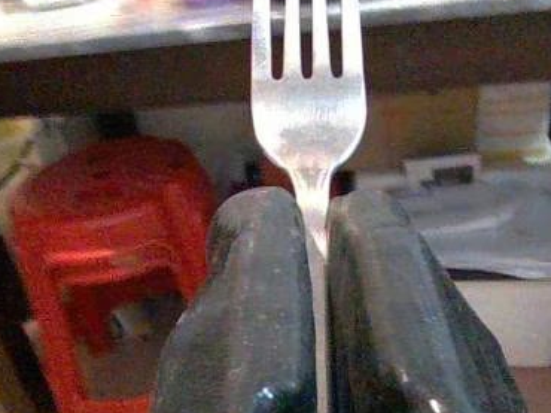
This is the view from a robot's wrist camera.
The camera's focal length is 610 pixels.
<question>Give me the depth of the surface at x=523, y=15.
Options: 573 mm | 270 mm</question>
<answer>573 mm</answer>
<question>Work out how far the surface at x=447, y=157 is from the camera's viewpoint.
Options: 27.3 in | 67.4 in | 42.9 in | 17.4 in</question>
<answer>42.9 in</answer>
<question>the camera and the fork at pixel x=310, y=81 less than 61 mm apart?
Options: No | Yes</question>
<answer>No</answer>
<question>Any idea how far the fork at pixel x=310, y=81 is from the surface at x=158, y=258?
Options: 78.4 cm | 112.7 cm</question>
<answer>78.4 cm</answer>
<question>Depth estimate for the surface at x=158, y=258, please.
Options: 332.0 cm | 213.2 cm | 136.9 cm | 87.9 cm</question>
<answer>87.9 cm</answer>
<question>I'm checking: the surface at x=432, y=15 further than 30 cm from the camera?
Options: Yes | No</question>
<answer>Yes</answer>
